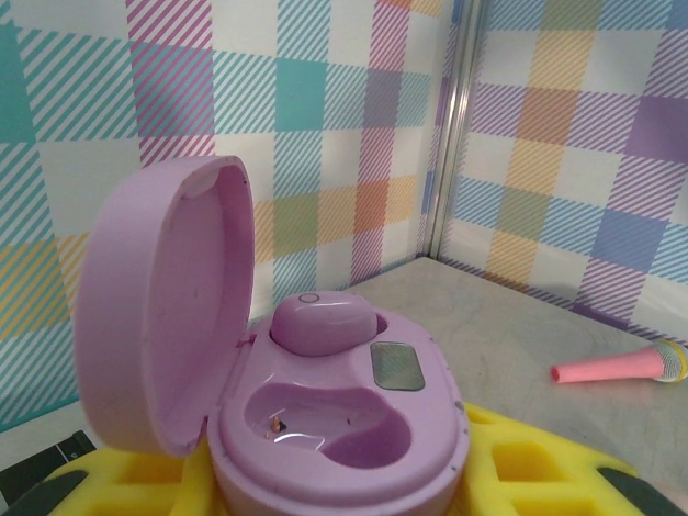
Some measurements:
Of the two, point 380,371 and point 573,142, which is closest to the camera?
Point 380,371.

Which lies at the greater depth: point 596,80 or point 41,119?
Point 596,80.

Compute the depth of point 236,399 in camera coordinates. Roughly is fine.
7 centimetres.

